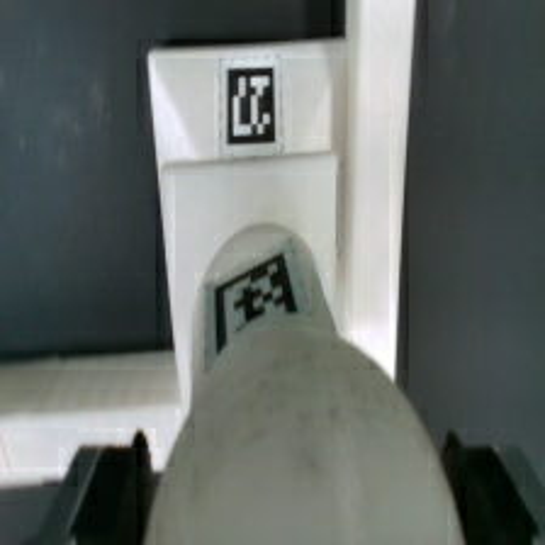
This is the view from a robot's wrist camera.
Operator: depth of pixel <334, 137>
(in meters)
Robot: It's 0.170m away.
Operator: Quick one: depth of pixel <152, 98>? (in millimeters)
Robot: It's roughly 167mm from the lens.
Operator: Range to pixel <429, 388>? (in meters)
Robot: It's about 0.215m away.
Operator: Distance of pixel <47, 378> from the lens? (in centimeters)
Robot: Looks like 19.7cm.
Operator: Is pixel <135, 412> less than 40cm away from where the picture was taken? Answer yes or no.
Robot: Yes
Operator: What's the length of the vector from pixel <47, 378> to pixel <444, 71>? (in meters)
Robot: Just about 0.212m.
